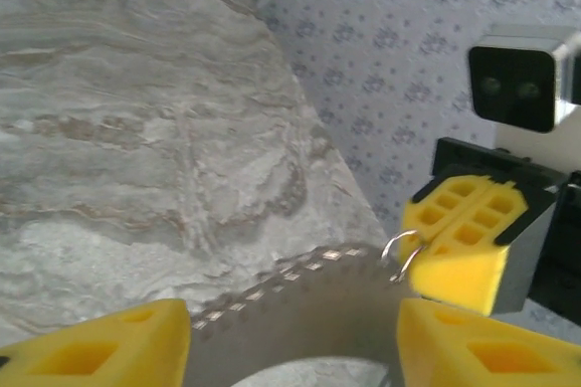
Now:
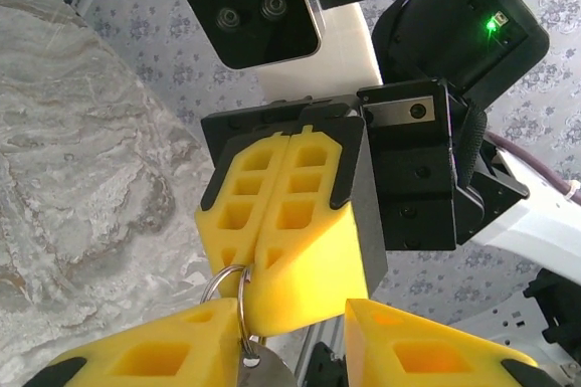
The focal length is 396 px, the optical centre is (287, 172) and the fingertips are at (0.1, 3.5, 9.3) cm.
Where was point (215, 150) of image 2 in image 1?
[437, 166]
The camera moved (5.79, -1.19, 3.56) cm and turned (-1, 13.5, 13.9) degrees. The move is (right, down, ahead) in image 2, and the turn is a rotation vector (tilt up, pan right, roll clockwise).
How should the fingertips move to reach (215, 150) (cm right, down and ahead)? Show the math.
In image 1: (437, 166)
Lens distortion: small
Corrected for the turn = (437, 166) rotated by (1, -13.5, -13.9) degrees = (332, 137)
Shift in x = 332 - 215 = 117 px
Pixels from centre = 332 - 287 = 45 px
Depth = (focal length * move right - pixels from centre * move ahead) / shift = (396 * 5.79 - 45 * 3.56) / 117 = (2292.84 - 160.2) / 117 = 2132.64 / 117 = 18.2 cm
Right of the camera = (x - centre x) * depth / focal length = (215 - 287) * 18.2 / 396 = -3.3 cm
Down from the camera = (y - centre y) * depth / focal length = (150 - 172) * 18.2 / 396 = -1.0 cm
From the fingertips = (right, down, depth) - fingertips = (-3.3, -1.0, 18.2) - (0.1, 3.5, 9.3) = (-3.4, -4.5, 8.9) cm
Between the fingers? no
